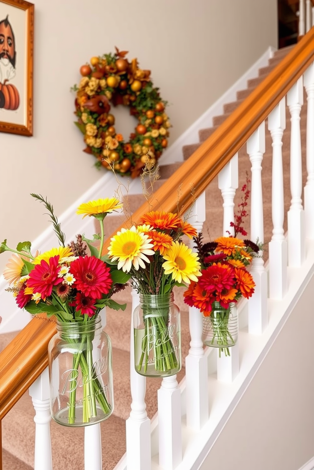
Operator: What is the depth value of the autumn wreath?
Options: 1.4 meters | 2.6 meters
Robot: 2.6 meters
Operator: Distance from camera: which is greater, the flower bouquet located at (156, 286) or pixel (298, 306)?
Options: pixel (298, 306) | the flower bouquet located at (156, 286)
Robot: pixel (298, 306)
Operator: Please tell me the depth of the sprig of greenery located at (52, 217) as seen from the camera.
Options: 0.2 meters | 1.1 meters | 0.1 meters | 0.5 meters
Robot: 1.1 meters
Operator: what's the real distance the glass mason jar located at (81, 373) to the autumn wreath located at (126, 93)
Options: 8.3 meters | 18.2 meters | 1.7 meters | 3.8 meters
Robot: 1.7 meters
Operator: The sprig of greenery located at (52, 217) to pixel (276, 317), how far?
Options: 0.5 meters | 0.8 meters
Robot: 0.8 meters
Operator: How far back from the lens is the glass mason jar located at (81, 373)?
Options: 1.7 meters | 1.1 meters | 2.8 meters | 0.7 meters
Robot: 1.1 meters
Operator: I'm trying to figure out if pixel (68, 274) or pixel (153, 137) is closer to the camera. Which?
Options: pixel (68, 274) | pixel (153, 137)
Robot: pixel (68, 274)
